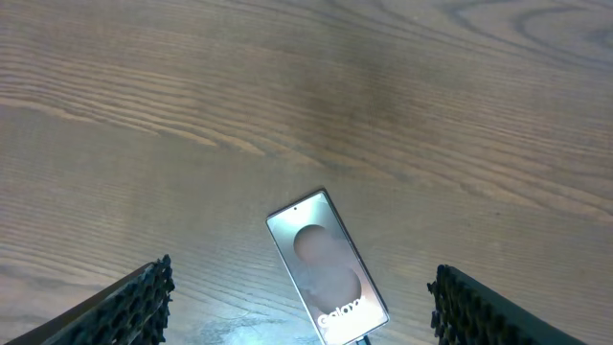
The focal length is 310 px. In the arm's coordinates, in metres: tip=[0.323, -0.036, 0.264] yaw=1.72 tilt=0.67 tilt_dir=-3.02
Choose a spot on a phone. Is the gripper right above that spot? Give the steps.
Phone: at (341, 298)
Going straight down, the gripper lands at: (301, 251)
Error right in the picture ≈ 0.046 m
Error up in the picture ≈ -0.051 m
Picture right, in the arm's axes = (cos(yaw), sin(yaw)) = (cos(1.72), sin(1.72)) = (-0.149, 0.989)
Picture up, in the arm's axes = (-sin(yaw), cos(yaw)) = (-0.989, -0.149)
Move = error right × picture right + error up × picture up = 0.046 × (-0.149, 0.989) + (-0.051) × (-0.989, -0.149) = (0.044, 0.053) m
Goal = tip + move = (0.323, -0.036) + (0.044, 0.053) = (0.367, 0.017) m
Length of the move = √(0.044² + 0.053²) = 0.069 m
Lined up (within 0.02 m)? 0.069 ≥ 0.02, so no
